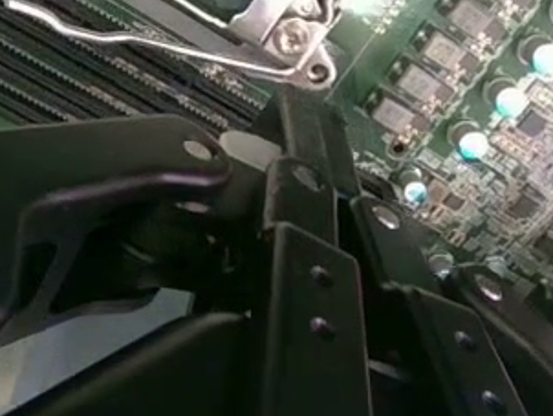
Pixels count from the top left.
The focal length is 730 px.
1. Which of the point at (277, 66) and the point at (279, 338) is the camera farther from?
The point at (277, 66).
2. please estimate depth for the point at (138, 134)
Approx. 10.6cm.
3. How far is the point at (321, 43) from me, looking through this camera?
Approx. 18.6cm.
